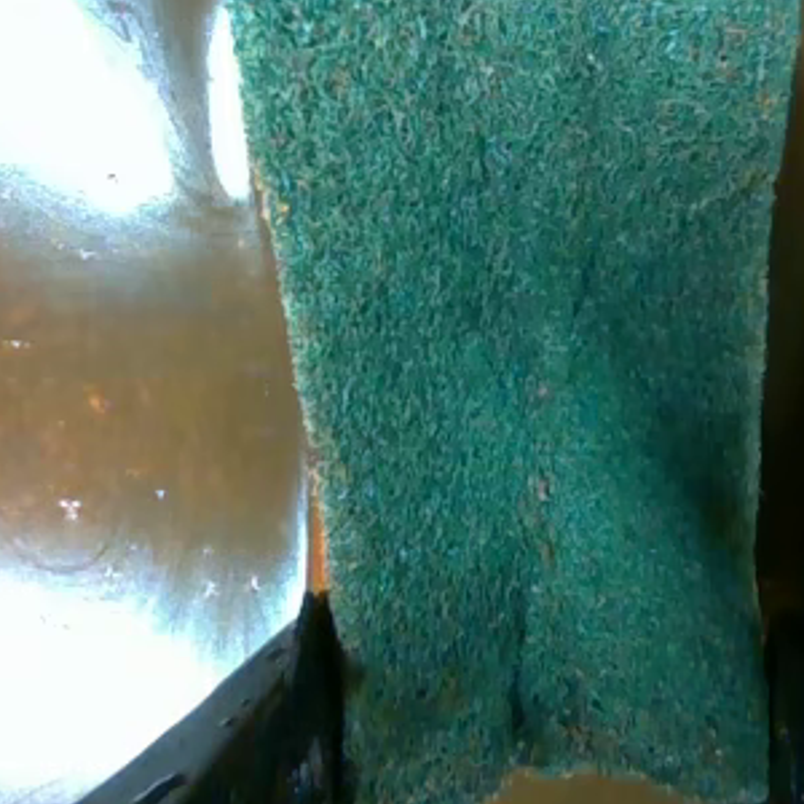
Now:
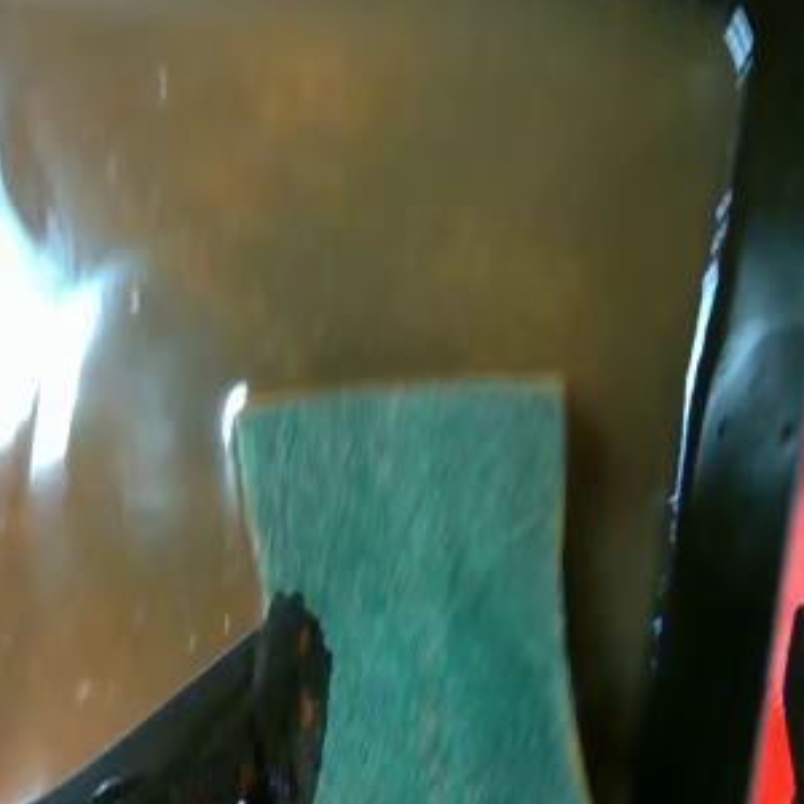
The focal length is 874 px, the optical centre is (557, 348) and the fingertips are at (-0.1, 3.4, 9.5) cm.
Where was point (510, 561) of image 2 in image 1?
[682, 257]
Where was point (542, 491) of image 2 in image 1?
[751, 138]
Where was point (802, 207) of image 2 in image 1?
out of view
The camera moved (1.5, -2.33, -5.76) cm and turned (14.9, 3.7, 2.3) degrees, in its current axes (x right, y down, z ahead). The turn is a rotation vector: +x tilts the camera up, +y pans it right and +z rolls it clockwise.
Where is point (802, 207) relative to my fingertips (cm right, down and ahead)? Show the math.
Match in image 1: out of view, so can't triangulate
Depth by eye ≈ 15.8 cm
Right of the camera = (x - centre x) · depth / focal length = (802 - 557) · 15.8 / 874 = 4.4 cm
Down from the camera = (y - centre y) · depth / focal length = (207 - 348) · 15.8 / 874 = -2.5 cm
Offset = (right, down, depth) - fingertips = (4.4, -2.5, 15.8) - (-0.1, 3.4, 9.5) = (4.5, -5.9, 6.3) cm
Between the fingers? no
